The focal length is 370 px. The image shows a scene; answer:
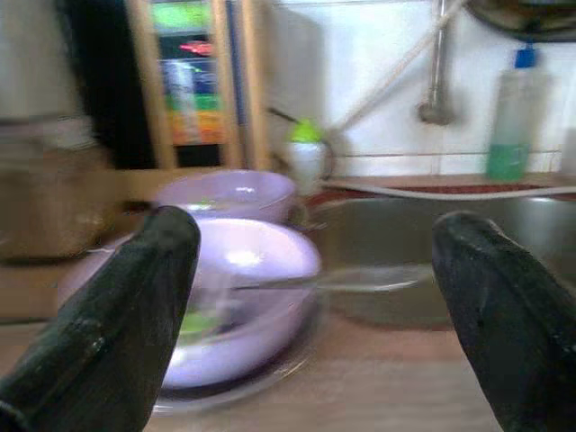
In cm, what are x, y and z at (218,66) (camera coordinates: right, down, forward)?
(-8.7, -18.0, 43.5)

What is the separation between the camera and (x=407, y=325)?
27.0cm

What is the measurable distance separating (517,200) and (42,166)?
0.620 metres

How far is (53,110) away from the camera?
0.366 metres

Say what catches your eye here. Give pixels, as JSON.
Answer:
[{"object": "utensil", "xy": [316, 282]}, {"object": "purple bowl", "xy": [237, 295]}]

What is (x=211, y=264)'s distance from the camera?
0.287m

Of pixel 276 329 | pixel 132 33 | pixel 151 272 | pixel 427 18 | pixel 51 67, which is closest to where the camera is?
pixel 151 272

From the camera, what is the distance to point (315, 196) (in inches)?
22.01

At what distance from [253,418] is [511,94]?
581 millimetres

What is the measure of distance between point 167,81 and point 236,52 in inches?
3.59

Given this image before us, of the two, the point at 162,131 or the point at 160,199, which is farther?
the point at 162,131

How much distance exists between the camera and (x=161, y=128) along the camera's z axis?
46.2 centimetres

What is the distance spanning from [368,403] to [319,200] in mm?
369

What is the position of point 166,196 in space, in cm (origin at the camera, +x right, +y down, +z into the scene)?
(-13.4, -2.0, 38.9)

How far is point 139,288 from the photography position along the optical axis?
6.5 centimetres

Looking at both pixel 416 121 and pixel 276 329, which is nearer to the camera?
pixel 276 329

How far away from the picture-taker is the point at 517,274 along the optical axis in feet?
0.221

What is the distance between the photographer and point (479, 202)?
55.2cm
